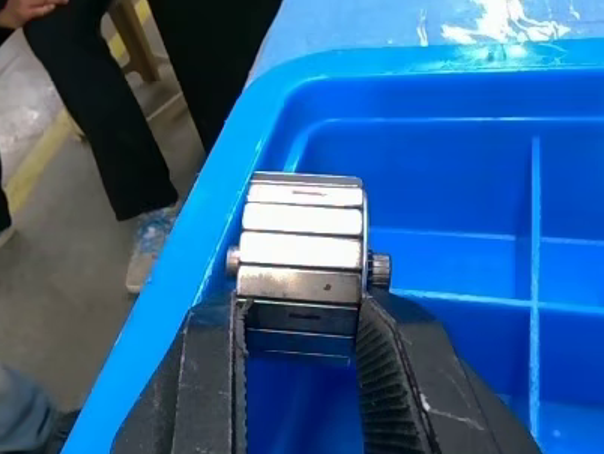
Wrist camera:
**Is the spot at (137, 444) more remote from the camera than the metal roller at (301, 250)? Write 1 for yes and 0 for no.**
0

